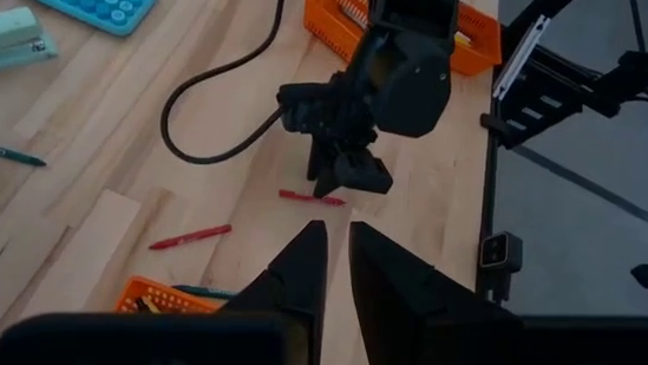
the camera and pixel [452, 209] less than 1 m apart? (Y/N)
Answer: Y
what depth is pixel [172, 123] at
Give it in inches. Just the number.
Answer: 18.3
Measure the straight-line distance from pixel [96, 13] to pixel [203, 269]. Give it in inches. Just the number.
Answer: 13.8
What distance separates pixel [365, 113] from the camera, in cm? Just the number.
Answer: 40.0
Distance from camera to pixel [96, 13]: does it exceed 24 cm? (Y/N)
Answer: Y
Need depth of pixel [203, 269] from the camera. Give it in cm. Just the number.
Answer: 41.0
